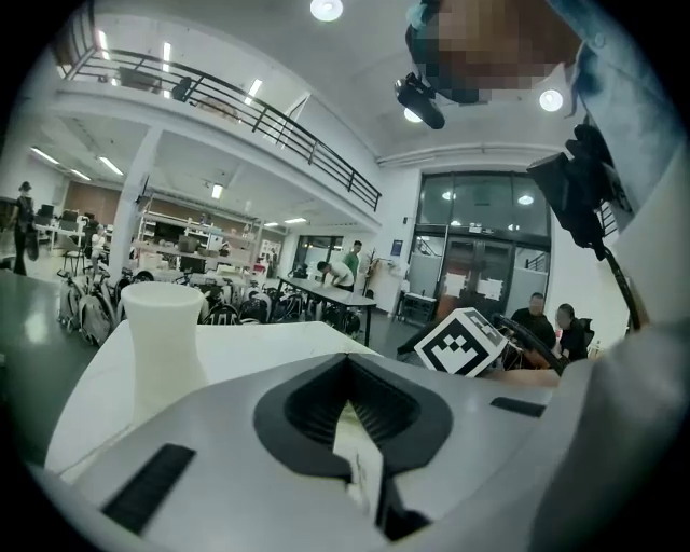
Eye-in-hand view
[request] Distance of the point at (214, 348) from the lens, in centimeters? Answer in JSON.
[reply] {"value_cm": 31}
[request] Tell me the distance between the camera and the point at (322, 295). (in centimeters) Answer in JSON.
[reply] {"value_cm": 144}
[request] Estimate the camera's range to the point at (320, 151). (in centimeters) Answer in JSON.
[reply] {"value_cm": 304}
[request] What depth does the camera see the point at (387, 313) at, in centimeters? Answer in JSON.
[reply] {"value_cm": 422}
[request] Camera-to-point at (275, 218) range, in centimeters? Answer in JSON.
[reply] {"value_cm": 514}
